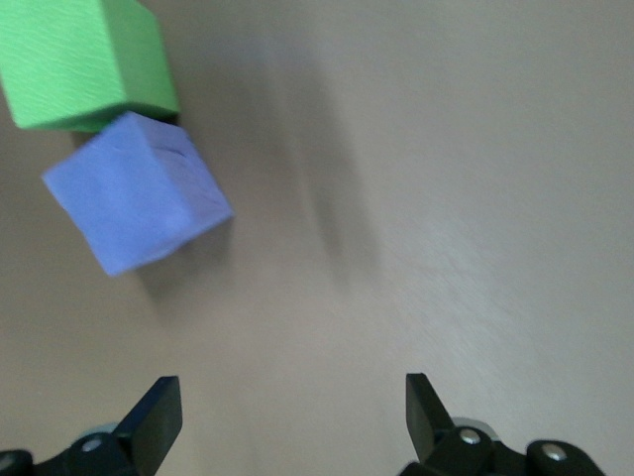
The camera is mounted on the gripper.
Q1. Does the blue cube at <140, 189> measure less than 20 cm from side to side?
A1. Yes.

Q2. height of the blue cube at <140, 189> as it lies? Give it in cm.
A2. 5.5 cm.

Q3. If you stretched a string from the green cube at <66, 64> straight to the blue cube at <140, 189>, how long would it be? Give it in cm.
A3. 6.7 cm.

